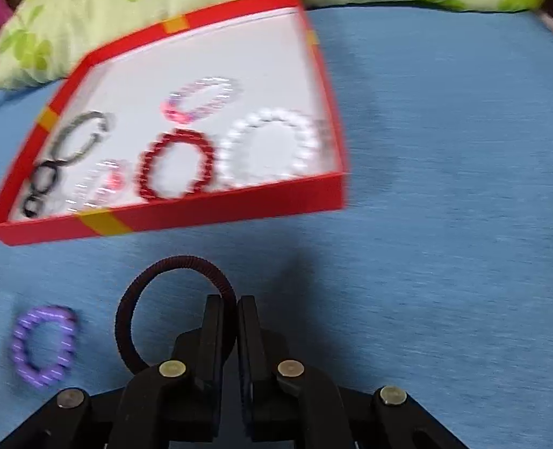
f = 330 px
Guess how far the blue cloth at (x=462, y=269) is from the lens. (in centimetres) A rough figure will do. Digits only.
14
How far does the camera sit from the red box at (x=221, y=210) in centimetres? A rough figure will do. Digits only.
17
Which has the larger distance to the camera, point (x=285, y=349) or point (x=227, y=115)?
point (x=227, y=115)
